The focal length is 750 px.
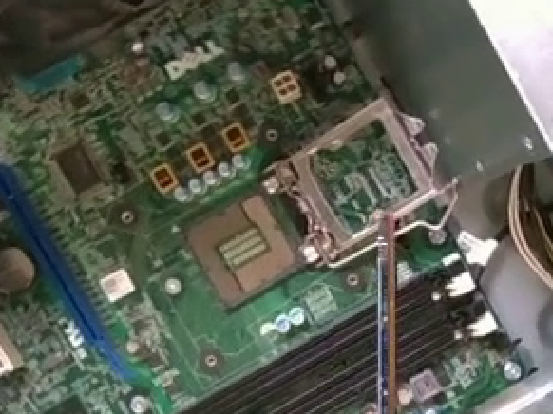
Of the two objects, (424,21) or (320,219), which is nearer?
(424,21)

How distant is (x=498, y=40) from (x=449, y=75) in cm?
5.2

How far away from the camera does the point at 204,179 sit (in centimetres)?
34.7

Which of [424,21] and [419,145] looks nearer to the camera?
[424,21]

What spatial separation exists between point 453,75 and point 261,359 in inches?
6.27

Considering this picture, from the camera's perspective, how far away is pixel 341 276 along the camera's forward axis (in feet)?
1.123

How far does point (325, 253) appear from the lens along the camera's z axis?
0.339m

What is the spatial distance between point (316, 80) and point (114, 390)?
168 mm

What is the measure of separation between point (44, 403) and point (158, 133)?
0.441ft

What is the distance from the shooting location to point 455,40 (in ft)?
0.757

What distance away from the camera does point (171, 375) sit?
0.344 meters

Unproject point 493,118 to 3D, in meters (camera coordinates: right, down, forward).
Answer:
(0.067, -0.027, 0.233)

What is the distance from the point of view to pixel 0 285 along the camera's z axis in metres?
0.343

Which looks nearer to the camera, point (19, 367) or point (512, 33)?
point (512, 33)

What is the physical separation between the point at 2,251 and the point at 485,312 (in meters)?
0.216

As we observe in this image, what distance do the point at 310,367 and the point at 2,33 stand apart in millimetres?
181

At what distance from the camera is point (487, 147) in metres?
0.255

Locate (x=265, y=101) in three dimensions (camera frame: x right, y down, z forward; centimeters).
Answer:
(-0.4, -4.6, 34.8)

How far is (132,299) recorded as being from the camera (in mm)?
346

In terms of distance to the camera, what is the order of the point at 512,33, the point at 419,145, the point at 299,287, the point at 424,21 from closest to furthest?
the point at 512,33
the point at 424,21
the point at 419,145
the point at 299,287

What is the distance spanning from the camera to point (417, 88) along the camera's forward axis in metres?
0.307

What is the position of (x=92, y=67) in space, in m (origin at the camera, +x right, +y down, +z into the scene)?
(-0.082, -0.061, 0.353)

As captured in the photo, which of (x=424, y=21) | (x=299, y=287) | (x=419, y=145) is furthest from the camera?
(x=299, y=287)
